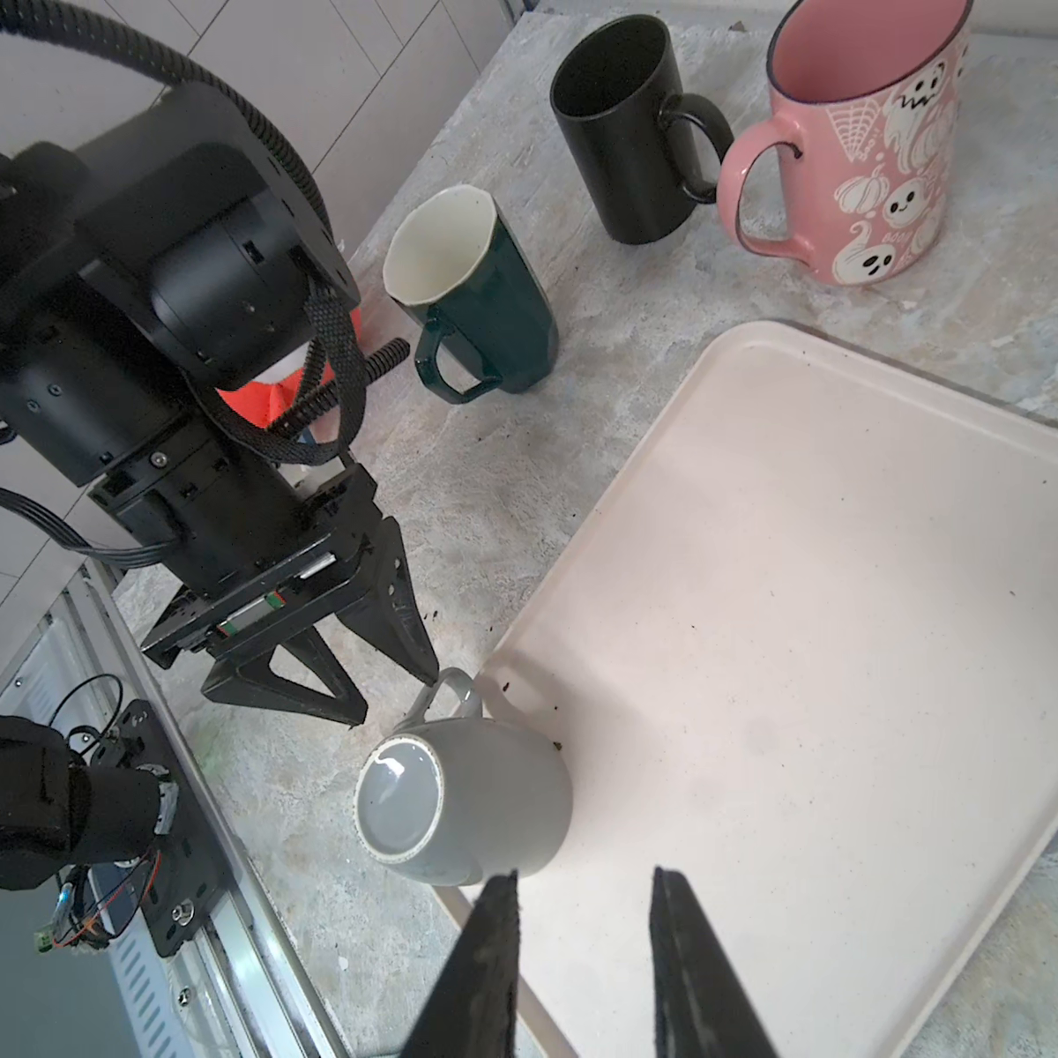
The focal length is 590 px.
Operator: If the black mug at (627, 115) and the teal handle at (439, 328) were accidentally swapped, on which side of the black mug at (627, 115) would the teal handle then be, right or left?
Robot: right
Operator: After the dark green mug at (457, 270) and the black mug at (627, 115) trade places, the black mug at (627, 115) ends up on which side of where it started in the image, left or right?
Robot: left
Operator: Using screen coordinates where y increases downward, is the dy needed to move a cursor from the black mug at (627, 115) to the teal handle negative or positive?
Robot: positive
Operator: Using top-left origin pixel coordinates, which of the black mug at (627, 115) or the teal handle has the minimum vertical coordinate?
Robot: the black mug
